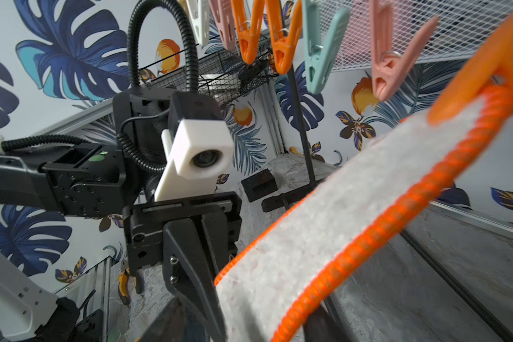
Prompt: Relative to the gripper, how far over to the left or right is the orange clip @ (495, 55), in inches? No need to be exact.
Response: right 3 in

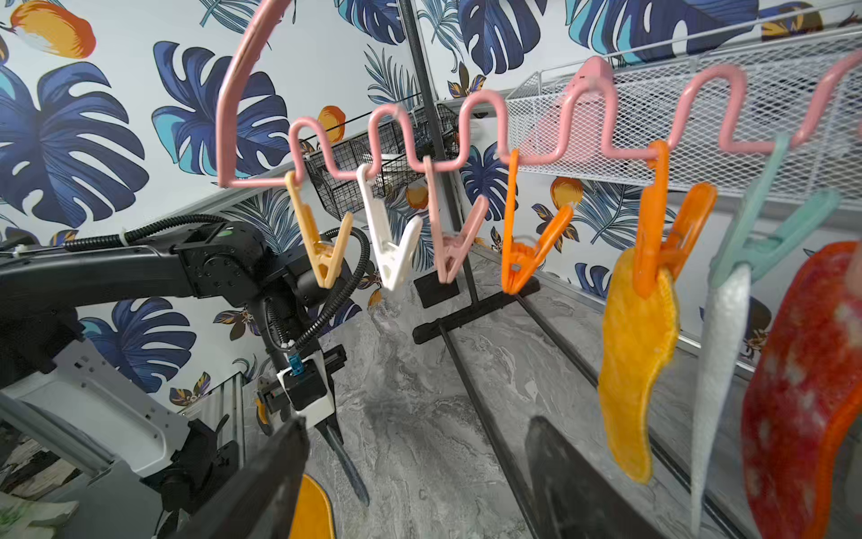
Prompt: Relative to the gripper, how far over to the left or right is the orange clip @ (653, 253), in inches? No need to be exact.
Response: right 5 in

